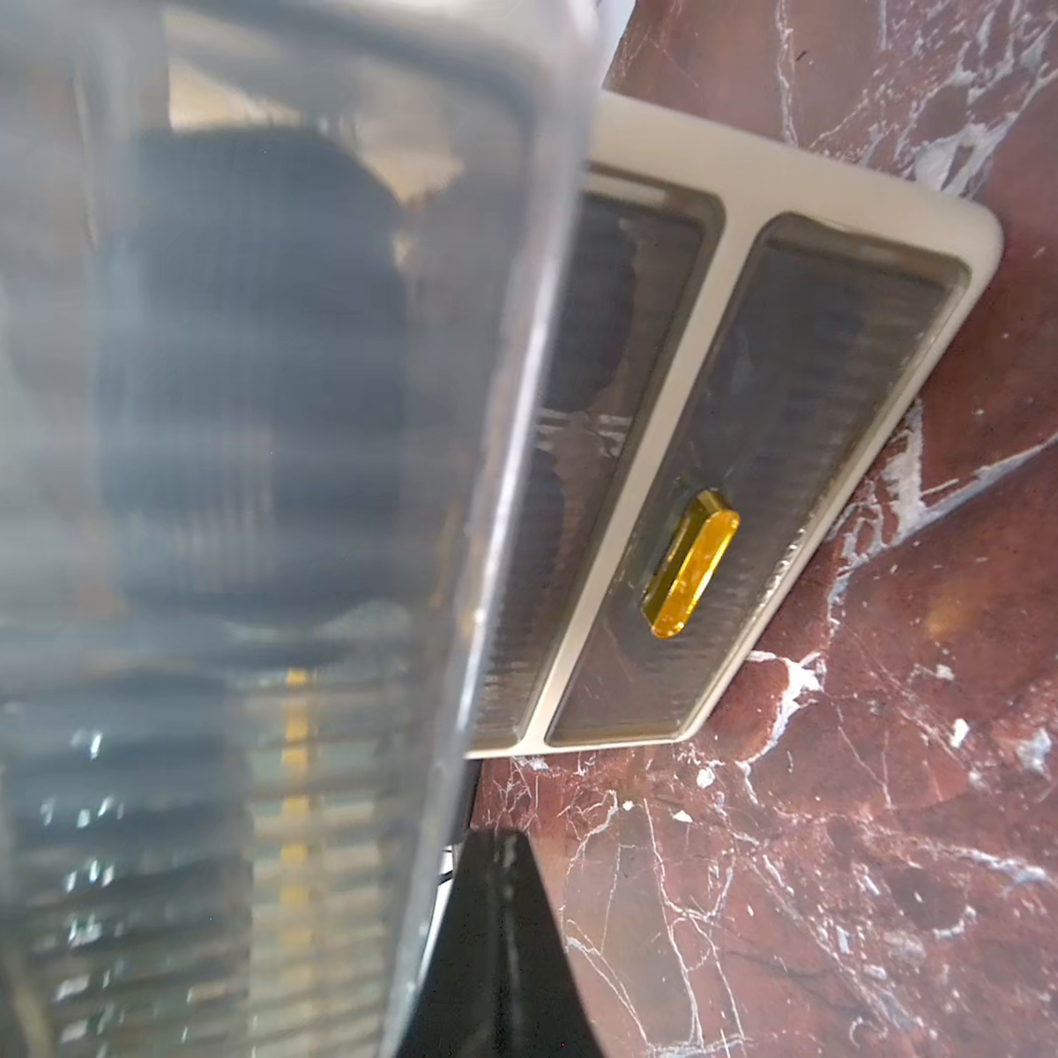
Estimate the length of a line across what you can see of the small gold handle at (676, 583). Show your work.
True size ≈ 4.7 cm
Edge pixels: (652, 631), (722, 499)
Apparent size = √((722 − 652)² + (631 − 499)²) = 149 px
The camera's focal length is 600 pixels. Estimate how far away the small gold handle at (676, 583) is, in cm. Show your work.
Depth = focal length × true size ÷ apparent size = 600 × 4.7 ÷ 149 = 18.9 cm
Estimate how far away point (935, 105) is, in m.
0.178
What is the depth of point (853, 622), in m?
0.197
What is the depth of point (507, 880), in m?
0.080
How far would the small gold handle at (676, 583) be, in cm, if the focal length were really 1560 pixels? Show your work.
Depth = focal length × true size ÷ apparent size = 1560 × 4.7 ÷ 149 = 49.2 cm
